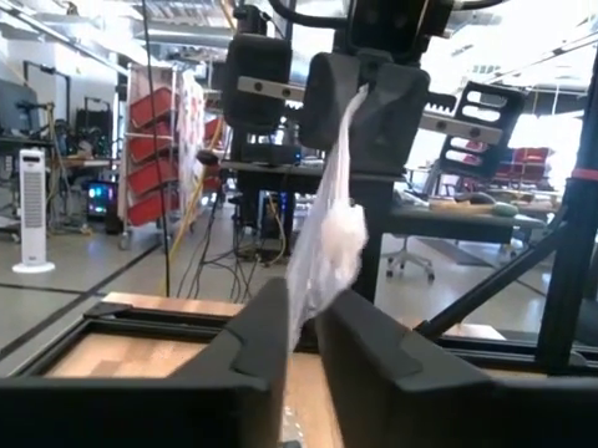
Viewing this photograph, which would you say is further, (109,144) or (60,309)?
(109,144)

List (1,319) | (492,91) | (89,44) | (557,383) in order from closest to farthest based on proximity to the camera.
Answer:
(557,383)
(492,91)
(1,319)
(89,44)

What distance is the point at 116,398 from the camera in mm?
33

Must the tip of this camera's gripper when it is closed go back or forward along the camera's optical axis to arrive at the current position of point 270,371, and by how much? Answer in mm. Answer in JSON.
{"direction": "back", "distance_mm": 49}

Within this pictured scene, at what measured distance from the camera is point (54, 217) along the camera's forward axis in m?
3.737

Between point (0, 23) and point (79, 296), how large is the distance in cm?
380.8

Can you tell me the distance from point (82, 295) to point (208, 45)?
333.6 cm

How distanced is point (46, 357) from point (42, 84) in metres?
5.046

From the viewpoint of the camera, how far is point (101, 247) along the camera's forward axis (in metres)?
3.766

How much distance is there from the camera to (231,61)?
26.7cm

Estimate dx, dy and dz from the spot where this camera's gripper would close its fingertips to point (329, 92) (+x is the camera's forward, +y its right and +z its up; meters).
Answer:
(0.130, 0.016, 0.097)

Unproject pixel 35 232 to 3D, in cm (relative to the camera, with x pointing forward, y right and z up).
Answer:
(284.1, -196.5, -6.0)

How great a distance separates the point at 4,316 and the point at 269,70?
2.586 metres

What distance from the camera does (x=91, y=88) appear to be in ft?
15.850

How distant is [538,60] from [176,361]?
4843mm

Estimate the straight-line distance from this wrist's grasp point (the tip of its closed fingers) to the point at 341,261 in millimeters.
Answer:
14

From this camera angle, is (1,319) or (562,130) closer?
(1,319)

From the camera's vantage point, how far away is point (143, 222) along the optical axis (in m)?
3.590

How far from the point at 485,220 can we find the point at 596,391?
99.3 cm

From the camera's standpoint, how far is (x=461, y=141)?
0.270m

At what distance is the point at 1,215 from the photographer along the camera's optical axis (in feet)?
11.668

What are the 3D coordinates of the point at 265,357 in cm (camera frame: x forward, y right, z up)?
(6.4, -0.5, -2.1)

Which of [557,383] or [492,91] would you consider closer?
[557,383]

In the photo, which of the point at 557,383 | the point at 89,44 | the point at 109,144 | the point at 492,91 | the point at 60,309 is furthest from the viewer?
the point at 89,44

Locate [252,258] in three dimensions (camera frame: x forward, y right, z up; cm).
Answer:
(351.2, -41.6, -30.0)

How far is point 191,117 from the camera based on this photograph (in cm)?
368.6

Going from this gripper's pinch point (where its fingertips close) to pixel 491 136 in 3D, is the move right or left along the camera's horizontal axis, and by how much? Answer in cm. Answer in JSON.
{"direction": "right", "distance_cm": 11.6}
